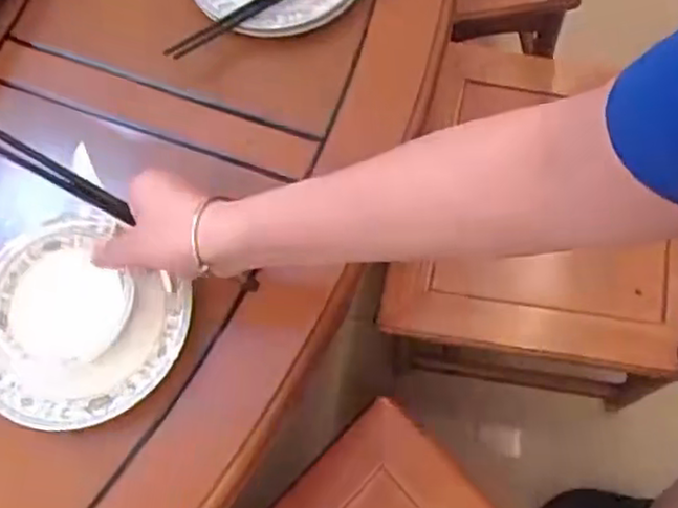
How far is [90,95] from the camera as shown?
68.3 cm

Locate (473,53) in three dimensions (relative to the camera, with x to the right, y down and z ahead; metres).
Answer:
(0.180, -0.268, 0.989)

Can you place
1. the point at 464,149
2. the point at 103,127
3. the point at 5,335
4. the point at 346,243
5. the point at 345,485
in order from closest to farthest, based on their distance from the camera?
the point at 464,149, the point at 346,243, the point at 5,335, the point at 103,127, the point at 345,485

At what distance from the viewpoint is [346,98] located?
721 millimetres

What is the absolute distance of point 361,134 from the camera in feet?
2.44

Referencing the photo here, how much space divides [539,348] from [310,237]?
51.5 centimetres

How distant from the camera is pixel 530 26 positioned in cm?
105.7

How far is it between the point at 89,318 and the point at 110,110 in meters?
0.21

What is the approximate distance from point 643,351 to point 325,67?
0.50m

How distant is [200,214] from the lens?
1.705 ft

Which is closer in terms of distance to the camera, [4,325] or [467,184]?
[467,184]

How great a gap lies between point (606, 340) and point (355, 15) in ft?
1.62

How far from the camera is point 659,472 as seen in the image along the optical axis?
149.8 cm

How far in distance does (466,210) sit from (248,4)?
1.075ft

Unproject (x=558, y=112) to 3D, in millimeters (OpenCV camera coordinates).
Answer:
(117, -76, 396)

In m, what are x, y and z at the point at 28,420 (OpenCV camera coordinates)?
(-0.225, 0.120, 0.578)

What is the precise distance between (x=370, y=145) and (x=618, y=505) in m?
0.74

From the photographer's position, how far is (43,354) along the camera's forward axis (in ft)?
1.86

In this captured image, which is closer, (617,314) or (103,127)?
(103,127)

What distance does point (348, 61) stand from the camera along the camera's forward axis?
2.283 feet

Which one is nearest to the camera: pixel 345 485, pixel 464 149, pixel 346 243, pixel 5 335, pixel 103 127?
pixel 464 149

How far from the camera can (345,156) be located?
0.75 m

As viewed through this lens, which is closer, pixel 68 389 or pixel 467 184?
pixel 467 184
